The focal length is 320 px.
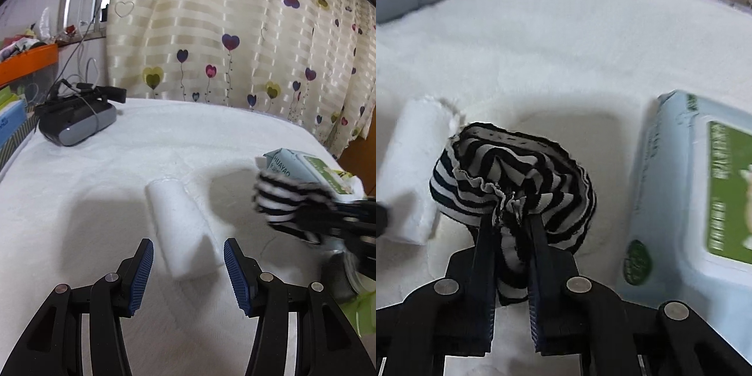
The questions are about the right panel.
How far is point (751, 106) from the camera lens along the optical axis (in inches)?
9.83

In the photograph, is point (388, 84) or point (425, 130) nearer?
point (425, 130)

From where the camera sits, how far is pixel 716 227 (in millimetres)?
124

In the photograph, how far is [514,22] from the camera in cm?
28.3

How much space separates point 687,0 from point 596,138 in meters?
0.255

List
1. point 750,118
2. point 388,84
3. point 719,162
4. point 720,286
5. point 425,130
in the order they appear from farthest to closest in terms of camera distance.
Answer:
point 388,84 > point 425,130 > point 750,118 > point 719,162 > point 720,286

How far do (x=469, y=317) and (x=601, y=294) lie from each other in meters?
0.034

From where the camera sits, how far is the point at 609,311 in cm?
7.5

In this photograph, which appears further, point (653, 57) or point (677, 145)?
point (653, 57)

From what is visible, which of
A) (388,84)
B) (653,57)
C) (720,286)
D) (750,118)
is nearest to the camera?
(720,286)

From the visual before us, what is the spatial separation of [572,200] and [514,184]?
0.025m

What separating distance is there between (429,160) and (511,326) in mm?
112

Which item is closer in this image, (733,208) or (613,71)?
(733,208)

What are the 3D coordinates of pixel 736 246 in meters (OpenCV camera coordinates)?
(0.075, 0.027, 0.120)

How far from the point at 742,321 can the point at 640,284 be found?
55 millimetres

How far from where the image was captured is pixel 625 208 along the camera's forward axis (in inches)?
7.95

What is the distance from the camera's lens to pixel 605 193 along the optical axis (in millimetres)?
205

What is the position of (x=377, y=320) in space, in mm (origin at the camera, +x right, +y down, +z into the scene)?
(-46, 37, 67)

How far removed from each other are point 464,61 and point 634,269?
22.0cm

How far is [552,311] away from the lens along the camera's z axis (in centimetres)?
7.7

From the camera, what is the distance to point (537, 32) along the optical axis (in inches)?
10.87

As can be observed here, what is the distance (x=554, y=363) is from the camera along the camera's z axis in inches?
6.21

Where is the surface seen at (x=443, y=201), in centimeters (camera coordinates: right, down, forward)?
(-5.0, 0.6, 12.6)
